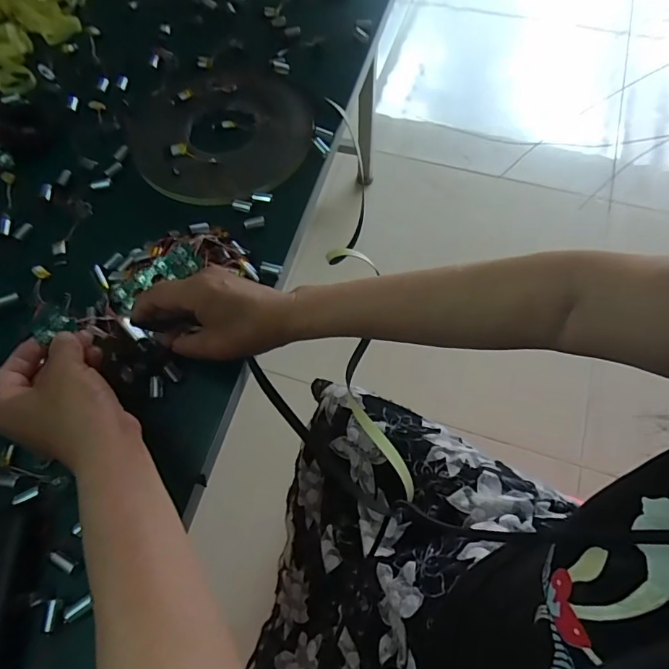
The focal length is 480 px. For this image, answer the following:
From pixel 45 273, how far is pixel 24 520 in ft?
0.716

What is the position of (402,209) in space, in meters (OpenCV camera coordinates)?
(0.206, -0.380, 1.454)

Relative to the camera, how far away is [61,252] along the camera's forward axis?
17.79 inches

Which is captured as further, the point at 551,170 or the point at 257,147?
the point at 551,170

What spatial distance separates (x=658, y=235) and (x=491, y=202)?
0.501 m

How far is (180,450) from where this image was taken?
0.392 metres

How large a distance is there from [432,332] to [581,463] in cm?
88.3

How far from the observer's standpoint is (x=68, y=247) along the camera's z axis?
1.495 feet

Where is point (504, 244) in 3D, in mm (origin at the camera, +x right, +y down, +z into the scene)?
(524, -277, 1471)

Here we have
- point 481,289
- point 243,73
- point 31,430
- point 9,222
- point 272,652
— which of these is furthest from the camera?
point 272,652

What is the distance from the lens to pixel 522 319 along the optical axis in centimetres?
32.1

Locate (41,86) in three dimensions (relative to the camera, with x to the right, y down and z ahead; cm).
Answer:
(-34.0, -28.8, 55.4)

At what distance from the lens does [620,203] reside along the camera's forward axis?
1358mm

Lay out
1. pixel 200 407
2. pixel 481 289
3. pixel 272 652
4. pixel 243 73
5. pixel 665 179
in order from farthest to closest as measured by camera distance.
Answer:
pixel 665 179 → pixel 272 652 → pixel 243 73 → pixel 200 407 → pixel 481 289

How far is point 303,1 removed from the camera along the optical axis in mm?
619

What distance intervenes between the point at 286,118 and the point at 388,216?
991mm

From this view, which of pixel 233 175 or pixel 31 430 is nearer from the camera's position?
pixel 31 430

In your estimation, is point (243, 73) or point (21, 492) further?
point (243, 73)

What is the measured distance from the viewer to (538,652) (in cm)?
25.4

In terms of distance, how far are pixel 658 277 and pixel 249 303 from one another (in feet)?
0.832

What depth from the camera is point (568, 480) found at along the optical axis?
1.052 meters

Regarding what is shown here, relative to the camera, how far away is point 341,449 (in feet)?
2.040

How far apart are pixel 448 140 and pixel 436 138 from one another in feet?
0.111
